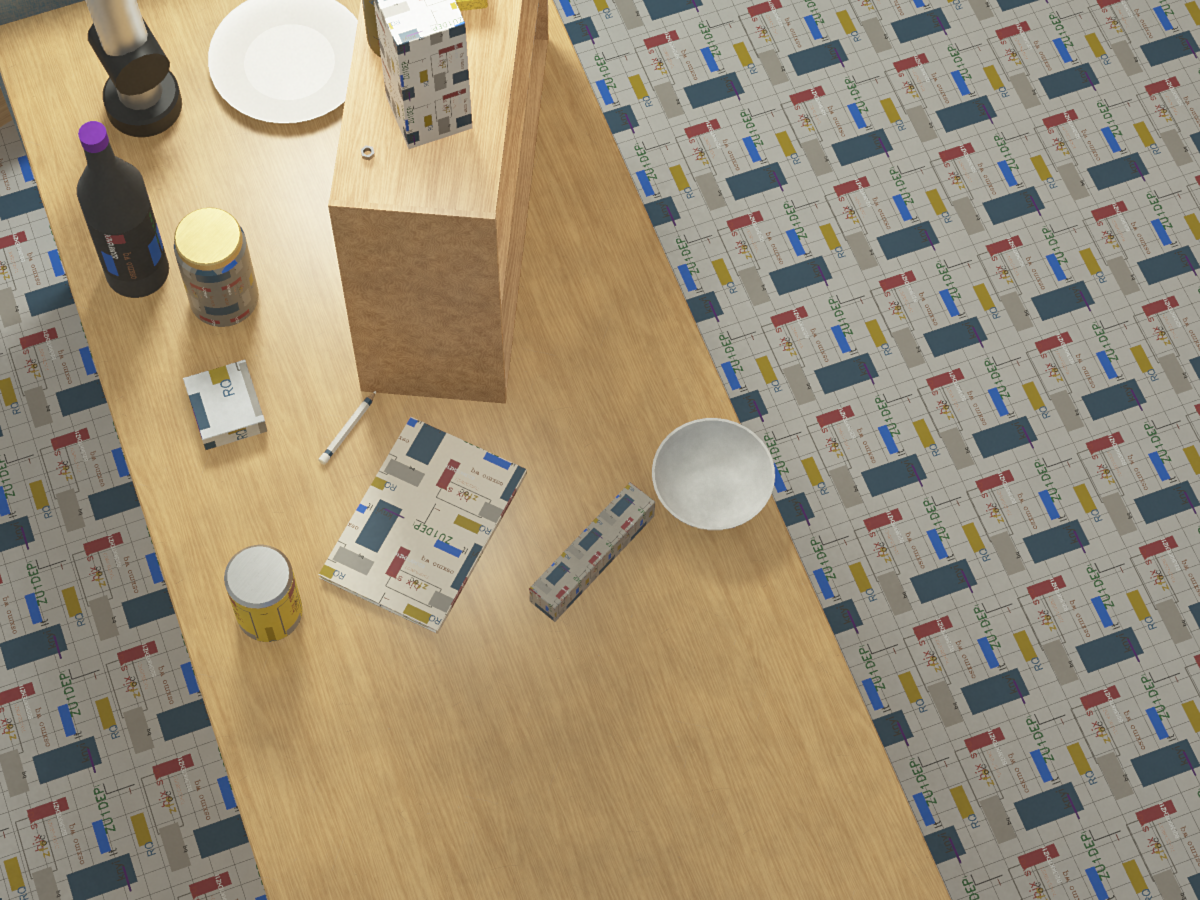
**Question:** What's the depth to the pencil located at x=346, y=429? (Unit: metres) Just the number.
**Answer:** 2.82

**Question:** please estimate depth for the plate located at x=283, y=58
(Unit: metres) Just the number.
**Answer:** 3.04

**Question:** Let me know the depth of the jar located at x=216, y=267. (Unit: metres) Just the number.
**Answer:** 2.76

